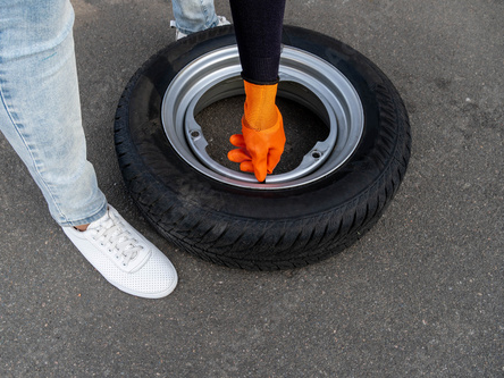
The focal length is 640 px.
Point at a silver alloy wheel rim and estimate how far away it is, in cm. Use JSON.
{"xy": [293, 86], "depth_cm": 146.5}
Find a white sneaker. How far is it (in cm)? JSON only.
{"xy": [125, 257], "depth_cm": 125.8}
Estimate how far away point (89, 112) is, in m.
1.504
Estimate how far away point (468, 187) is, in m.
1.392
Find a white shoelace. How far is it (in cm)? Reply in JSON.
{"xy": [116, 240], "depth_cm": 126.2}
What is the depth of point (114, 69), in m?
1.586
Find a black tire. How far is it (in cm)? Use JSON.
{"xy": [255, 210], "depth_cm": 115.0}
